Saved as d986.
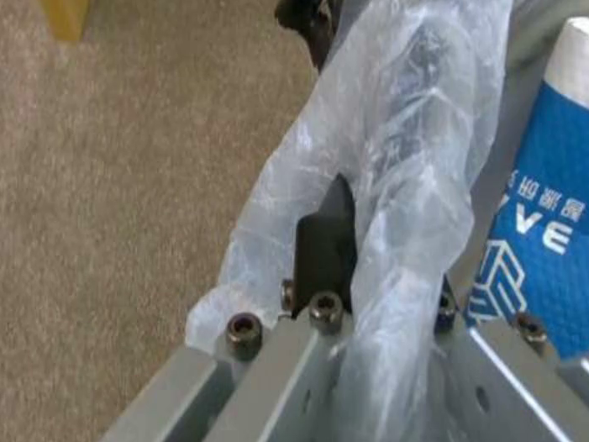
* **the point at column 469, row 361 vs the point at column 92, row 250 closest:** the point at column 469, row 361
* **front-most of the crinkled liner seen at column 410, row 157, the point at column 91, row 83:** the crinkled liner seen at column 410, row 157
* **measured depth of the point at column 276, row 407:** 7 cm
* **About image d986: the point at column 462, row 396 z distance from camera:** 9 cm
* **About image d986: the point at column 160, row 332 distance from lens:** 39 cm
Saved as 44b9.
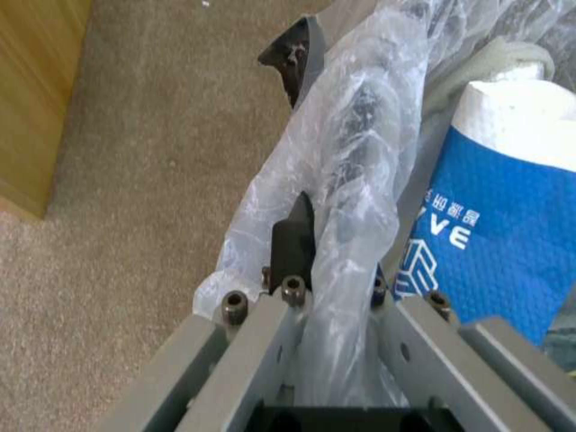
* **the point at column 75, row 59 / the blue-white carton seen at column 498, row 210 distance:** 50 cm
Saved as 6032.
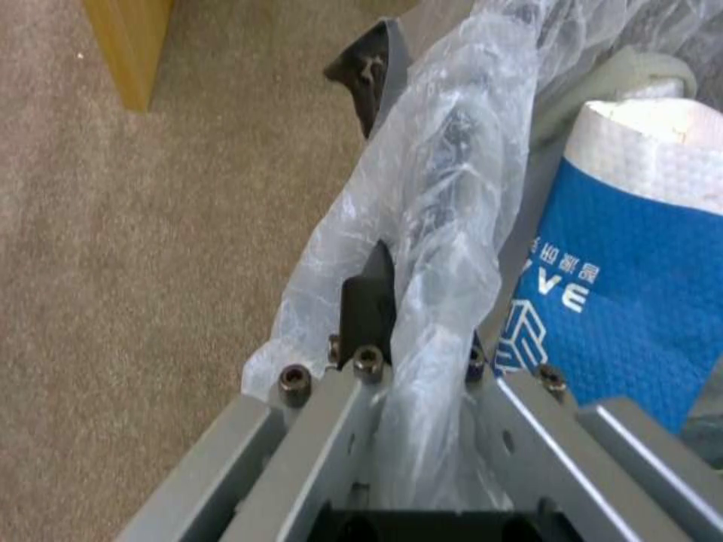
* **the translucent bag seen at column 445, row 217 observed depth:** 11 cm
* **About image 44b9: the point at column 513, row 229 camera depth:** 13 cm
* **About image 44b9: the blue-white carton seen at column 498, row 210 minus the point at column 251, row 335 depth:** 5 cm
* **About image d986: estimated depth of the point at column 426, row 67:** 11 cm
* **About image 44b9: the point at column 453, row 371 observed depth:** 7 cm
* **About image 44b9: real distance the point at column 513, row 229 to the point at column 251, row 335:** 13 cm
